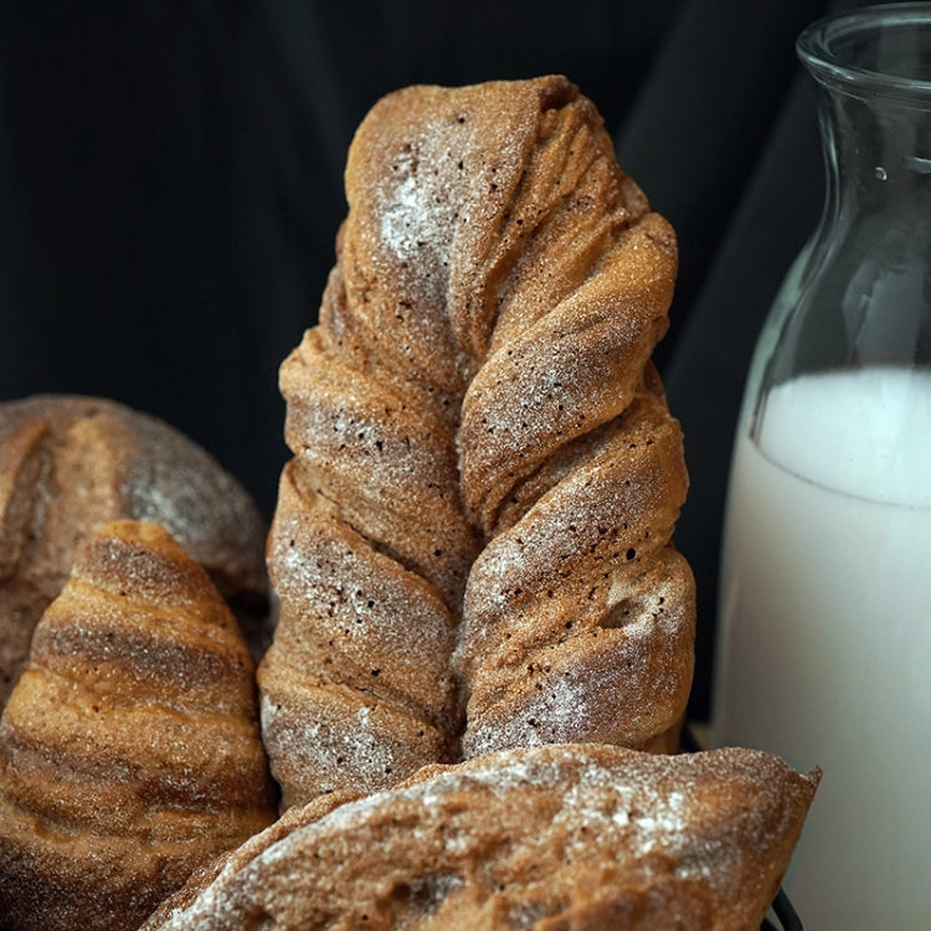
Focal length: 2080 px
**Question:** Estimate the camera's range to the tall braided bread seen at column 478, row 454.
(1) 0.483 meters (2) 0.859 meters (3) 0.272 meters (4) 1.527 meters
**Answer:** 1

**Question:** Find the depth of the surface at column 487, row 329.
(1) 2.346 meters (2) 1.075 meters (3) 5.120 meters (4) 0.492 meters
**Answer:** 4

**Question:** If I'm looking through this camera, how far away is the surface at column 817, row 695?
(1) 0.547 meters (2) 1.182 meters
**Answer:** 1

**Question:** How long would a straight line from the surface at column 577, row 446 to the tall braided bread seen at column 478, row 454 be?
(1) 0.051 meters (2) 0.023 meters
**Answer:** 2

**Question:** What's the straight distance from the surface at column 487, row 329 over to the surface at column 817, row 695?
(1) 0.205 meters (2) 0.139 meters (3) 0.303 meters (4) 0.094 meters
**Answer:** 2

**Question:** The surface at column 577, row 446 is how far from the camera?
(1) 0.485 meters (2) 0.276 meters
**Answer:** 1

